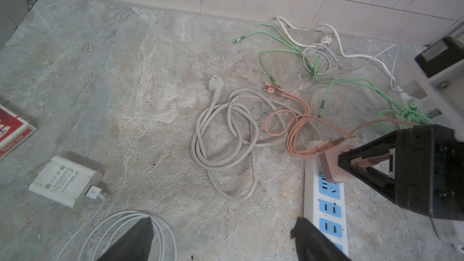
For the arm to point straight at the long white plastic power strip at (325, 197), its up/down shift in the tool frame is 12.4 centimetres down.
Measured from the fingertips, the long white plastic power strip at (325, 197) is 23.2 centimetres away.
